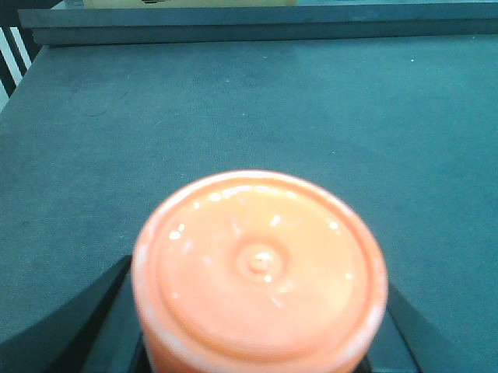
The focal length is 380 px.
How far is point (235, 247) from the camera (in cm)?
8.4
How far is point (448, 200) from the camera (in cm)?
52.8
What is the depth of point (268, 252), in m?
0.083
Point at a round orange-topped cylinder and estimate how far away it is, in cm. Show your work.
Pixel: (260, 276)
Opposite edges: (132, 271), (385, 271)
Apparent span = 385 - 132 = 253 px
Physical span ≈ 5.3 cm
Distance = focal length × physical span / apparent span = 380 × 5.3 / 253 = 8.0 cm
